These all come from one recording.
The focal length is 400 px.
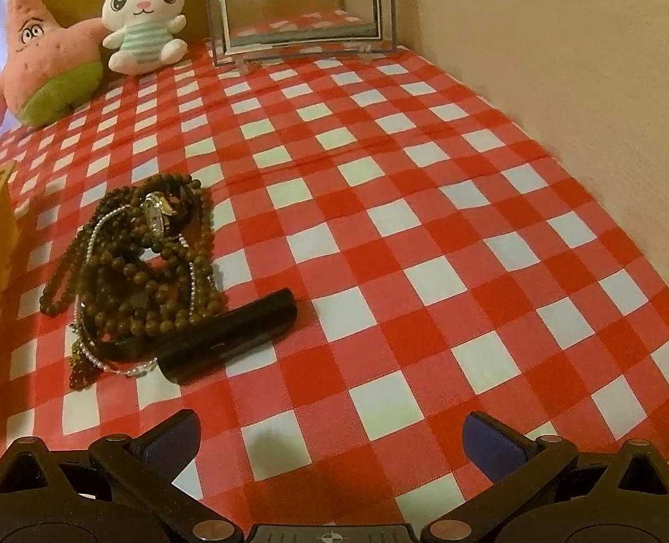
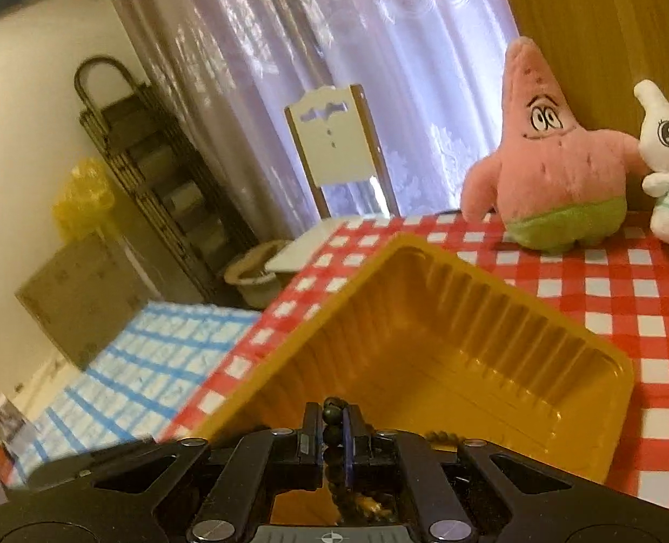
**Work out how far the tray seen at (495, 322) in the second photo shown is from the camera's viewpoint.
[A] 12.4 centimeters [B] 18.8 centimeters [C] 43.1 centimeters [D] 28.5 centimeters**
[D]

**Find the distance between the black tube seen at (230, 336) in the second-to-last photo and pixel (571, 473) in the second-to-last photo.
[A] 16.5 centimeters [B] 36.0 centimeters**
[A]

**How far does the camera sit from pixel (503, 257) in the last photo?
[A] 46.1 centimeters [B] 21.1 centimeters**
[A]

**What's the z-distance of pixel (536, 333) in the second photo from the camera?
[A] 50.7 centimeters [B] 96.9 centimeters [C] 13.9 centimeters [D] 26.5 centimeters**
[D]

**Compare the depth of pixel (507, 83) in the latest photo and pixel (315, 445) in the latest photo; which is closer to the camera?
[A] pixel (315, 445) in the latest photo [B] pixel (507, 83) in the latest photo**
[A]

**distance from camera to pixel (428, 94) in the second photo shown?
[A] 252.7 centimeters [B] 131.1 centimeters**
[B]

